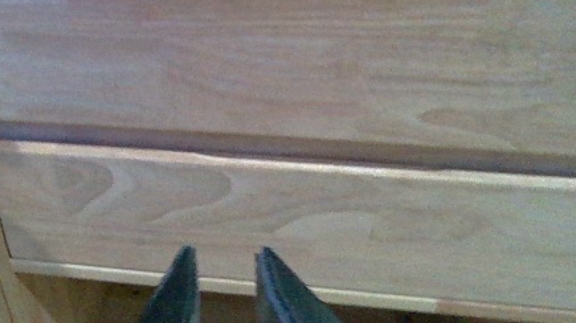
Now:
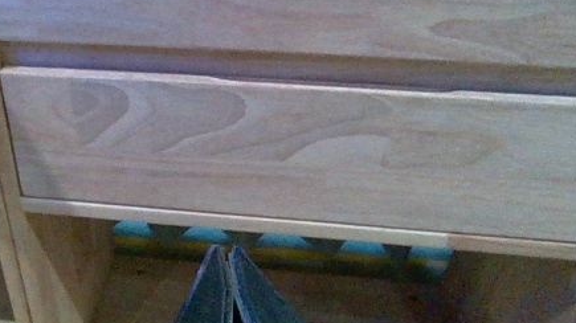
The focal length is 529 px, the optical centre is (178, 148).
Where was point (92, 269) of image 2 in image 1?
[87, 296]
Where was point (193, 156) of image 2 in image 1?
[180, 227]
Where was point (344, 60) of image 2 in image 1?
[332, 142]
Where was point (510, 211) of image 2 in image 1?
[501, 280]
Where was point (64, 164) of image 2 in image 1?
[51, 231]
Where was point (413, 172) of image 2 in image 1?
[403, 245]
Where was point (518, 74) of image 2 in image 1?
[510, 157]
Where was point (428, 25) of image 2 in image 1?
[417, 114]
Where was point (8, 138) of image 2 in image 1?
out of view
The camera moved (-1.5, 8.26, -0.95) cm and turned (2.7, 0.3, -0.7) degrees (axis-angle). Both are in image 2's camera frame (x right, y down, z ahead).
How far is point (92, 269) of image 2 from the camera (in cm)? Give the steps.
Same point in image 1: (87, 296)
Lens distortion: small
With the camera's turn undone = (87, 296) rotated by (-2.7, -0.3, 0.7) degrees = (81, 322)
Parallax in y = 322 - 269 = 53 px
Pixels from centre = 322 - 148 = 174 px
Depth = (focal length * move down - pixels from centre * move ahead) / parallax = (529 * 8.26 - 174 * (-0.95)) / 53 = (4369.54 - (-165.3)) / 53 = 4534.84 / 53 = 85.6 cm
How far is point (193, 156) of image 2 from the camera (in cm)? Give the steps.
Same point in image 1: (180, 227)
Lens distortion: small
With the camera's turn undone = (180, 227) rotated by (-2.7, -0.3, 0.7) degrees = (176, 253)
Parallax in y = 253 - 156 = 97 px
Pixels from centre = 253 - 148 = 105 px
Depth = (focal length * move down - pixels from centre * move ahead) / parallax = (529 * 8.26 - 105 * (-0.95)) / 97 = (4369.54 - (-99.75)) / 97 = 4469.29 / 97 = 46.1 cm
